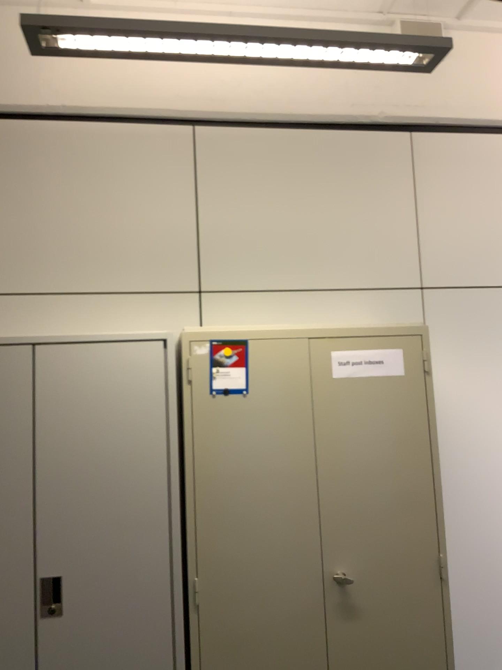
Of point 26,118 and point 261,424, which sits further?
point 26,118

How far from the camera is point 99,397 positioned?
2027 millimetres

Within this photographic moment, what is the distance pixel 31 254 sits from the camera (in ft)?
8.41

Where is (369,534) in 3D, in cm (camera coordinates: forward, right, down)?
(214, 45, 79)

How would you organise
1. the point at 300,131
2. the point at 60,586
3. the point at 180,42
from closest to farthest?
the point at 180,42 < the point at 60,586 < the point at 300,131

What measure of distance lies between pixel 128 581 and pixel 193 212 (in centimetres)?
163

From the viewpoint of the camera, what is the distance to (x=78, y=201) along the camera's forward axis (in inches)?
103

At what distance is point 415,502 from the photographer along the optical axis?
2.18m

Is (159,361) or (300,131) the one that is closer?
(159,361)

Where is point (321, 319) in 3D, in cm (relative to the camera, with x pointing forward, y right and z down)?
(265, 34, -4)

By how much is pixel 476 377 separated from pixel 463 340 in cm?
19

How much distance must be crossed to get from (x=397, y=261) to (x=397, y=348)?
743 mm

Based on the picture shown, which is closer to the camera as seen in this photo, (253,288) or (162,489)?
(162,489)

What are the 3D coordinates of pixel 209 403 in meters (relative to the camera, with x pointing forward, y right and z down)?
(2.11, -0.15, 0.28)

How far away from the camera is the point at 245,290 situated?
8.87 ft

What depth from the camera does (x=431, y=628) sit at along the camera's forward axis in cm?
213

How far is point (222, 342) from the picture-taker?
7.05ft

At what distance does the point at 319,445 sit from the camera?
215 centimetres

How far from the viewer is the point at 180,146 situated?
2.73 m

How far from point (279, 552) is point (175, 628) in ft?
1.47

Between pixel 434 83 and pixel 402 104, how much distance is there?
0.70 feet

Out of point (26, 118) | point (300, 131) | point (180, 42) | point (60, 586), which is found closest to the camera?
point (180, 42)

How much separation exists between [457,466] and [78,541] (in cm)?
182
